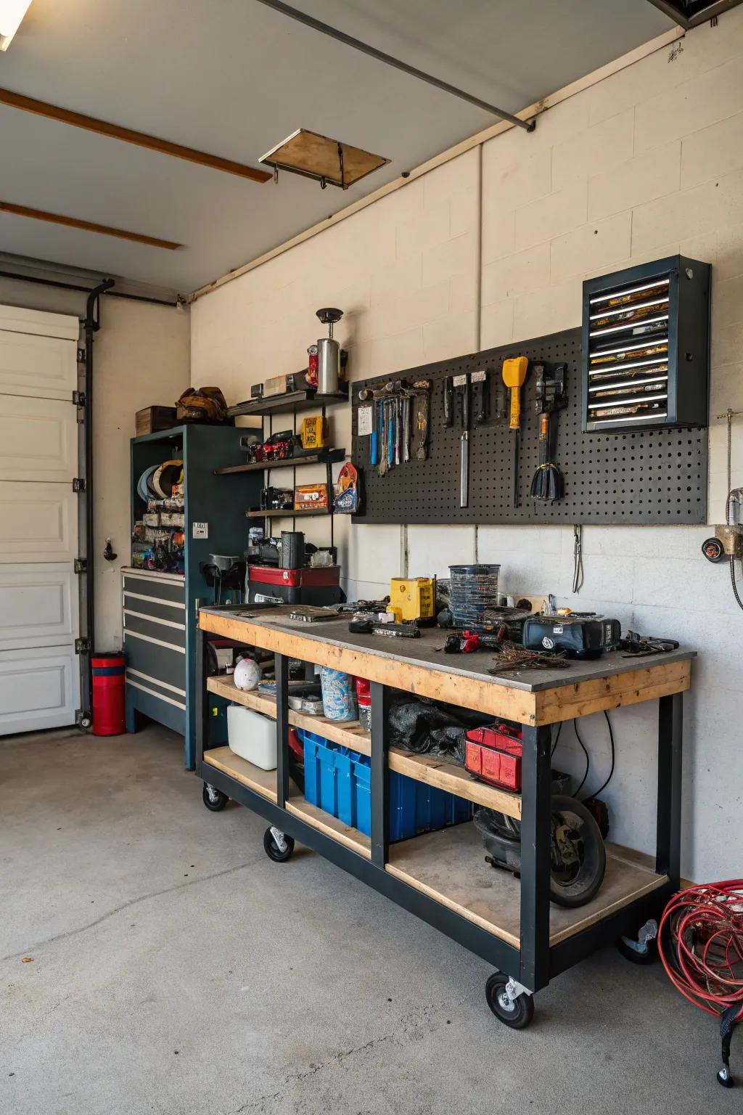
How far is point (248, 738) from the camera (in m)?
3.170
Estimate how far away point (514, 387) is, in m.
2.654
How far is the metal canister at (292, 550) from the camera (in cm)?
335.9
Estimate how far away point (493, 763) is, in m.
1.967
